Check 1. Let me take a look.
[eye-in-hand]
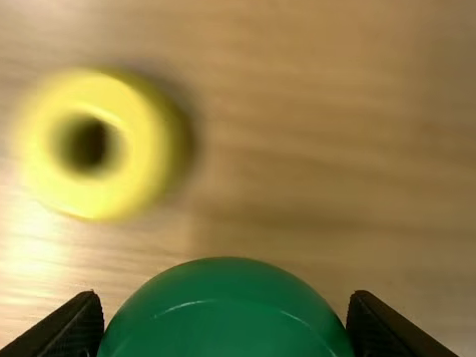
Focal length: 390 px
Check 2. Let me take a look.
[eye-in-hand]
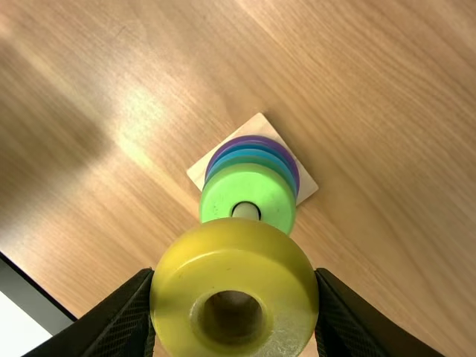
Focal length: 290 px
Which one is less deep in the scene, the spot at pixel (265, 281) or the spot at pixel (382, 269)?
The spot at pixel (265, 281).
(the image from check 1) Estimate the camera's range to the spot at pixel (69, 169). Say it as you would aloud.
Eleven centimetres.
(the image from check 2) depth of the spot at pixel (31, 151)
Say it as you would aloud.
Twenty-eight centimetres.
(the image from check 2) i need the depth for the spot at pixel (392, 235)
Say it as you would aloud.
Twenty-seven centimetres.
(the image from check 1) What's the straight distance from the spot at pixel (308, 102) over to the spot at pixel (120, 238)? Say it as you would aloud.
Eight centimetres.
